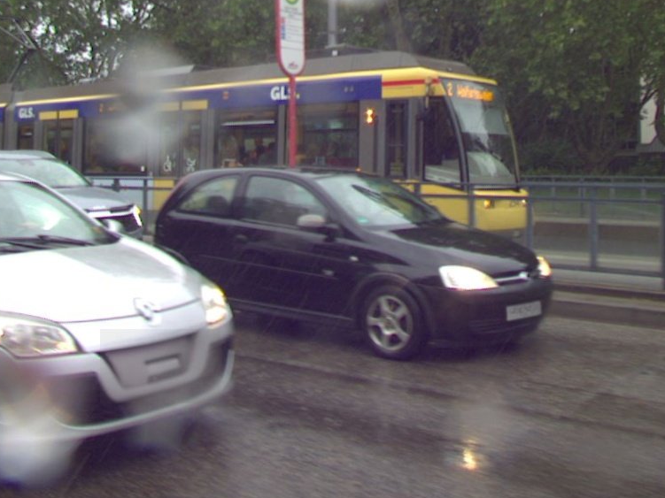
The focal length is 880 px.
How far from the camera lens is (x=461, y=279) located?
6.42 meters

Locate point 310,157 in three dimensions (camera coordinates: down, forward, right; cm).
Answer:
(-179, 1750, -43)

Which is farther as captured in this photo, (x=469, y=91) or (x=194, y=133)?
(x=194, y=133)

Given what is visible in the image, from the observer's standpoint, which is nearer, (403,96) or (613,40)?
(403,96)

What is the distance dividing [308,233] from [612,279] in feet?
11.8

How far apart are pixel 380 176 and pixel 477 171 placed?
162 cm

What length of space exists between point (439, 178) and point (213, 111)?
490 centimetres

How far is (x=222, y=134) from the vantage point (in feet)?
53.4

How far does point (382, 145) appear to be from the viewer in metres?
14.2

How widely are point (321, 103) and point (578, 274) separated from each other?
6.69m

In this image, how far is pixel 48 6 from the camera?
44797 millimetres

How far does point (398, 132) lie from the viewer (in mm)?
14116

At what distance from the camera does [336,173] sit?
51.2 ft

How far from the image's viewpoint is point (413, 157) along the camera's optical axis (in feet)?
49.8

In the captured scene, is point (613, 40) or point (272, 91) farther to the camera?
point (613, 40)

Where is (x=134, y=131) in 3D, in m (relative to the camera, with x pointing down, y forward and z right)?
(-2.35, 17.86, -4.07)

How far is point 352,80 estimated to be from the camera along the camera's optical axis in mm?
14702

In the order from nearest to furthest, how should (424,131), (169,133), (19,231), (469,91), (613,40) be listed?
(19,231) < (469,91) < (424,131) < (169,133) < (613,40)

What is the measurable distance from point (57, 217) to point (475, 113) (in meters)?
10.5

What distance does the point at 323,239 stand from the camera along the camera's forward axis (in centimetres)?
693

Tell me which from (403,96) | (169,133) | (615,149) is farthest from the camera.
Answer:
(615,149)

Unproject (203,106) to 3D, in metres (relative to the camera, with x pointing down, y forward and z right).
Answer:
(-2.66, 16.62, -2.45)

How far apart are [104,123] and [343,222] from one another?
11.7 metres
